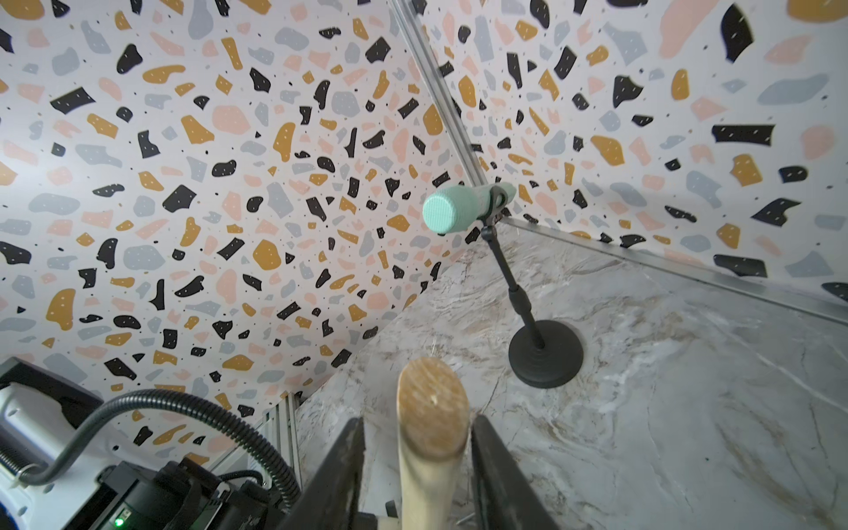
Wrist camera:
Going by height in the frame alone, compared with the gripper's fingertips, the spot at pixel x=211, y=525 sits lower.
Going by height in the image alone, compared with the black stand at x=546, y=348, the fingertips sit lower.
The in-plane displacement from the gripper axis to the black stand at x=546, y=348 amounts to 20.5 centimetres right and 24.4 centimetres down.
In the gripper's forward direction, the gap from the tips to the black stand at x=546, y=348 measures 31.3 centimetres.
